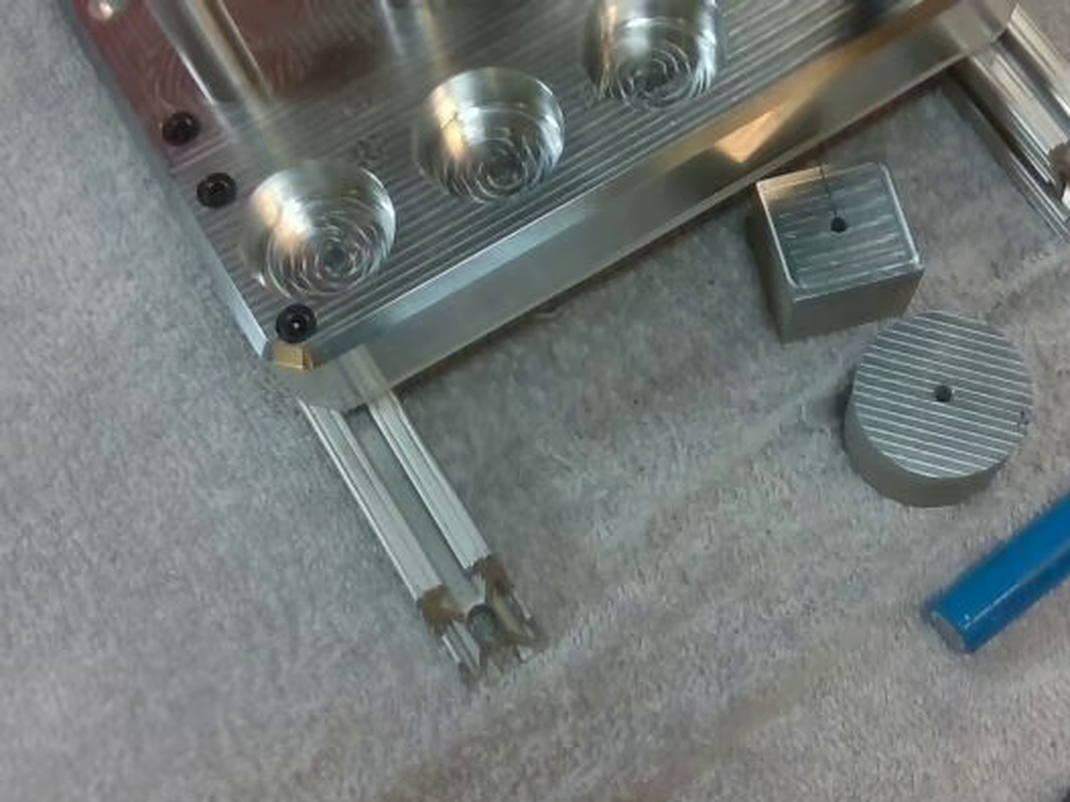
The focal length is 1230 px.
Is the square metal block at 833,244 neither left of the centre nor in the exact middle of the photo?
yes
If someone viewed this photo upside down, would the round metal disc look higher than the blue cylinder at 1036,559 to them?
no
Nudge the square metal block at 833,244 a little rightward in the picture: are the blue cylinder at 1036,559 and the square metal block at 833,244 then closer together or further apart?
closer together
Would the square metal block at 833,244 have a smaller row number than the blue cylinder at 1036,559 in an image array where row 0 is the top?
yes
